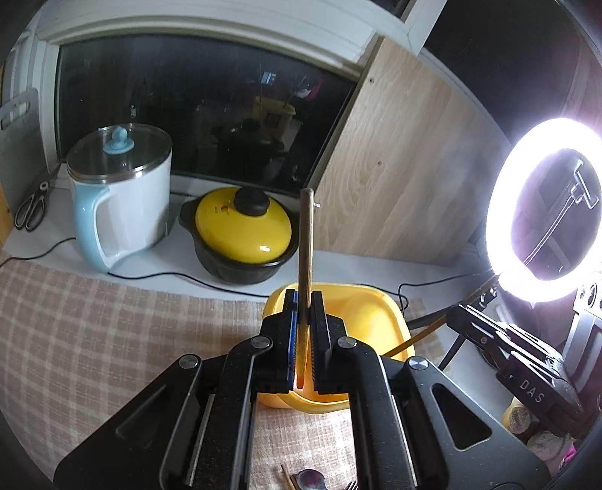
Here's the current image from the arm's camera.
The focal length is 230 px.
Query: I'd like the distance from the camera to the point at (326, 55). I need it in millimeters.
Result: 273mm.
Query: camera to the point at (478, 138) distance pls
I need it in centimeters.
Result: Looks like 36.8cm.
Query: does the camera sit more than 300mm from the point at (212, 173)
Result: yes
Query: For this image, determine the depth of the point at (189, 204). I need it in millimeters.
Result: It's roughly 305mm from the lens.
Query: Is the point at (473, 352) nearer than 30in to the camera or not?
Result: yes
